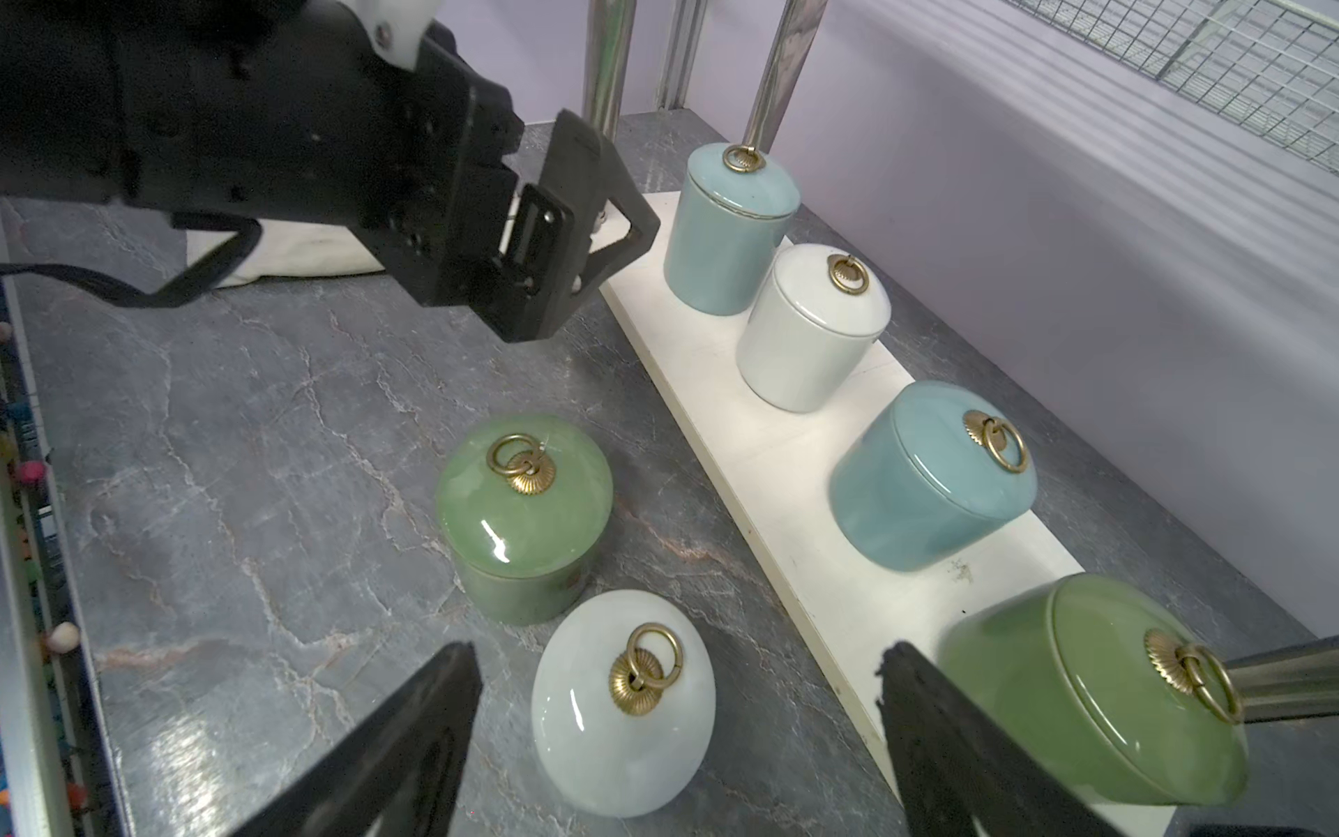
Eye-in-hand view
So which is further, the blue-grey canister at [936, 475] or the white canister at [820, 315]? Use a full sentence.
Of the blue-grey canister at [936, 475] and the white canister at [820, 315], the camera is farther from the white canister.
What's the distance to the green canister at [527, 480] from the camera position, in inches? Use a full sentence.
From the lens, the green canister at [527, 480] is about 8.2 inches away.
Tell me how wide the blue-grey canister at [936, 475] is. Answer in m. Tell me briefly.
The blue-grey canister at [936, 475] measures 0.097 metres across.
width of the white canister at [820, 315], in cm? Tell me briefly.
The white canister at [820, 315] measures 7.0 centimetres across.
